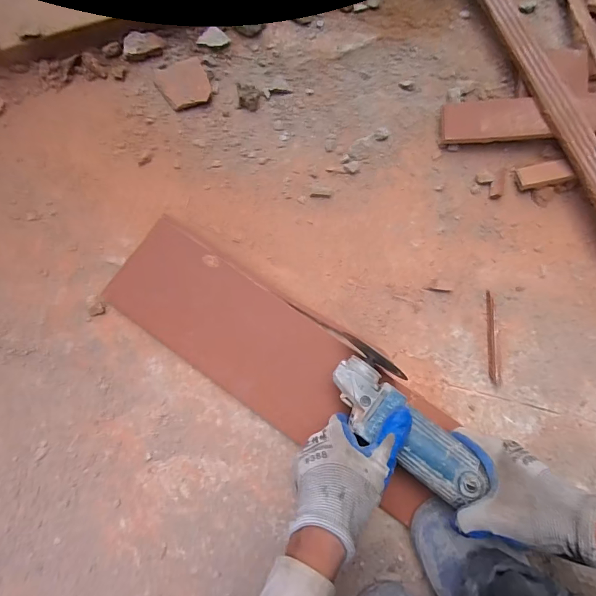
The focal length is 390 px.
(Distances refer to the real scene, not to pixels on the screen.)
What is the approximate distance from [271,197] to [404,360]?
0.955 feet

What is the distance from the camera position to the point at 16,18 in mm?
570

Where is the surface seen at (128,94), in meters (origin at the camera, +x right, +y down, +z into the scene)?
(-0.264, -0.317, 0.603)

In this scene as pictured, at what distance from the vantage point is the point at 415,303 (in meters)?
0.51

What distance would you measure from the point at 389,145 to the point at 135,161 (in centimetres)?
37.6

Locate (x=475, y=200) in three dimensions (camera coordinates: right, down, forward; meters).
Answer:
(0.244, -0.134, 0.530)

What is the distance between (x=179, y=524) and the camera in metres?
0.48

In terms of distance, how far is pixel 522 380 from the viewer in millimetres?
492

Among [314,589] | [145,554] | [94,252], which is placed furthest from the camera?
[94,252]

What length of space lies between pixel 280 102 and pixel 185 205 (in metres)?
0.21

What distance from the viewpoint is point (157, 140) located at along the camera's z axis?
575 mm

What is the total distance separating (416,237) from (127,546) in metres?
0.54

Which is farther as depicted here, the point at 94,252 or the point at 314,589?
the point at 94,252

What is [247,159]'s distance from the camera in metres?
0.56

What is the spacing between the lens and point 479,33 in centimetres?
55.6

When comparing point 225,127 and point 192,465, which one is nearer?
point 192,465

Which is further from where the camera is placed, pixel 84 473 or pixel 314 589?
pixel 84 473

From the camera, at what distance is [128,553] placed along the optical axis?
482 millimetres

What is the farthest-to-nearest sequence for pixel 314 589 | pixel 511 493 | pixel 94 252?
pixel 94 252
pixel 511 493
pixel 314 589

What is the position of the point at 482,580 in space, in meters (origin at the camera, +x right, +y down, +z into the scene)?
(0.175, 0.268, 0.367)

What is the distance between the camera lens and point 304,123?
565 millimetres

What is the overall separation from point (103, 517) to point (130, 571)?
2.80 inches

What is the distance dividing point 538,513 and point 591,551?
4.2 cm
